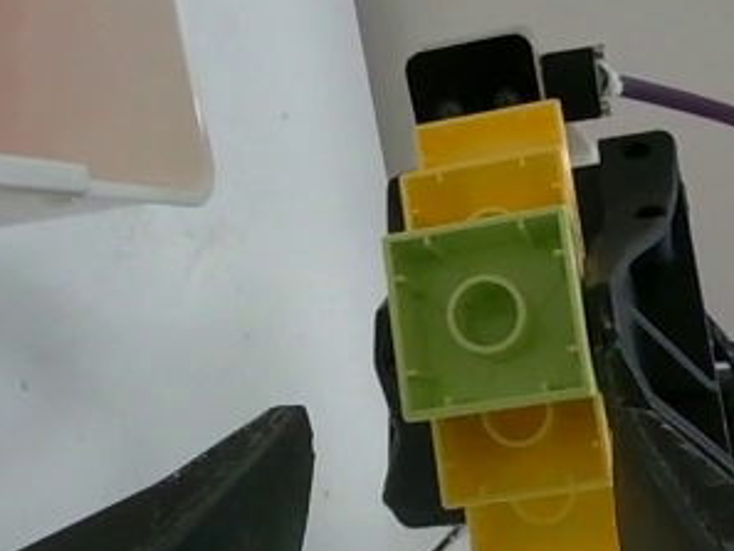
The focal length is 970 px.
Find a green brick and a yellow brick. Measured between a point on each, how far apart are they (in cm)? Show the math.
Green brick: pixel (488, 295), depth ≈ 17.0 cm
Yellow brick: pixel (552, 532), depth ≈ 19.5 cm
Difference in the image plane ≈ 4.9 cm
Depth difference = 19.5 − 17.0 = 2.5 cm
Straight-line distance = √(difference in the image plane² + depth difference²) = √(4.9² + 2.5²) = 5.5 cm
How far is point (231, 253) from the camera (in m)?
0.488
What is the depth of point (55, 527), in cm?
33.2
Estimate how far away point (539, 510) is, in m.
0.194
